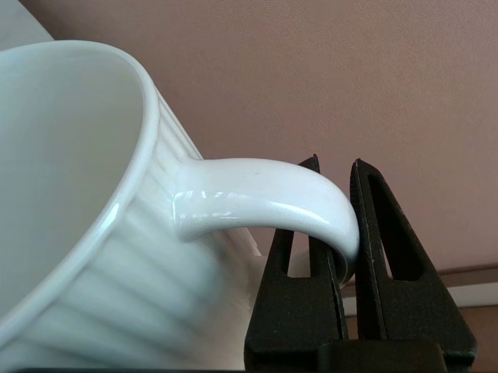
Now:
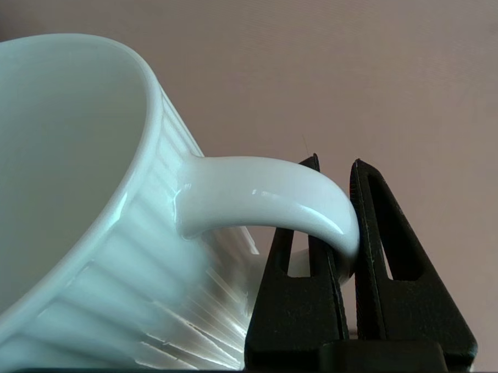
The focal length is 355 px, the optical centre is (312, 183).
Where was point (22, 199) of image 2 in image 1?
[40, 113]
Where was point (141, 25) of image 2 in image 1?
out of view
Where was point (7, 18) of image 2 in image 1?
[70, 21]
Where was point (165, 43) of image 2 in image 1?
out of view
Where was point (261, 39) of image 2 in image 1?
out of view
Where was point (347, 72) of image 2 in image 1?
out of view
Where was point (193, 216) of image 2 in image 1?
moved
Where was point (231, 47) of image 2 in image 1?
out of view
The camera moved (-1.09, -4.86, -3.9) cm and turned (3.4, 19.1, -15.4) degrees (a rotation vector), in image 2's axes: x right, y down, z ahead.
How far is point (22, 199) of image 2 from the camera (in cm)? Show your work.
In image 1: (40, 113)
Lens distortion: small
With the camera's turn undone = (40, 113) rotated by (-3.4, -19.1, 15.4) degrees = (-169, -6)
Disparity in y = -6 - 199 = -205 px
Pixels from centre = -6 - 183 = -189 px
Depth = (focal length * move down - pixels from centre * move ahead) / disparity = (355 * (-4.86) - (-189) * (-3.9)) / (-205) = (-1725.3 - 737.1) / (-205) = -2462.4 / (-205) = 12.0 cm
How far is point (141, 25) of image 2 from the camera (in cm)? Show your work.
In image 1: out of view, so can't triangulate
Depth ≈ 23.2 cm
